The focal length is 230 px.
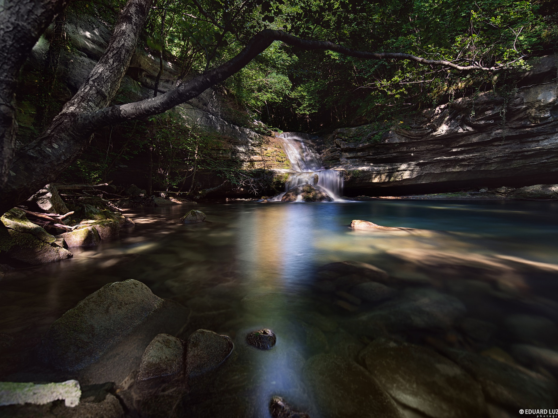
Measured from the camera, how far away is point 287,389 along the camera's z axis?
1.33 metres

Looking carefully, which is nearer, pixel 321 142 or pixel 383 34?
pixel 383 34

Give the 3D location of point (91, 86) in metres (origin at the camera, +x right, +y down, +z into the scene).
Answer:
(-1.78, -1.15, 2.04)

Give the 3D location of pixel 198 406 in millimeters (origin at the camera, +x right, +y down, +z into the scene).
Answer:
(-436, 1058, 1191)

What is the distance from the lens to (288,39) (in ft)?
7.75

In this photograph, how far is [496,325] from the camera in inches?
77.1

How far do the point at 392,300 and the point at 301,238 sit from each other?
2.99m

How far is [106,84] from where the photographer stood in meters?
2.13

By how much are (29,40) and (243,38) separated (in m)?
2.90

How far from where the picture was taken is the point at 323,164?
665 inches

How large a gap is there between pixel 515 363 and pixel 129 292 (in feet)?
9.54

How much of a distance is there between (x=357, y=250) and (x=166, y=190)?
36.3 ft

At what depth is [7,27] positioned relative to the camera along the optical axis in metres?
1.23

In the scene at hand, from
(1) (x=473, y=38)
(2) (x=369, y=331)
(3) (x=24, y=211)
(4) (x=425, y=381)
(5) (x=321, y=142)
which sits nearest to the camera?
(4) (x=425, y=381)

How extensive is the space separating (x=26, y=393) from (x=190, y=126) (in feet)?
37.1

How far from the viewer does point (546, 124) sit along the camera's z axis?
1066cm

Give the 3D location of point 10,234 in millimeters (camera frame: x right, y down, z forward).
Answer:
(-3615, 345, 2853)

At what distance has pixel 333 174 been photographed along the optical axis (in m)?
14.5

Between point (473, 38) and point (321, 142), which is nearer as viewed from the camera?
point (473, 38)

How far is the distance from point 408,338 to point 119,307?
230 cm

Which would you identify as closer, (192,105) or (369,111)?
(192,105)

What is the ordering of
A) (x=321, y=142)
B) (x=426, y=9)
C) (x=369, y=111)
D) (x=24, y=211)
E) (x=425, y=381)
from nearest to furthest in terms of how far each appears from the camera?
1. (x=425, y=381)
2. (x=24, y=211)
3. (x=426, y=9)
4. (x=369, y=111)
5. (x=321, y=142)

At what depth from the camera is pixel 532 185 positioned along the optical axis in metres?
13.3
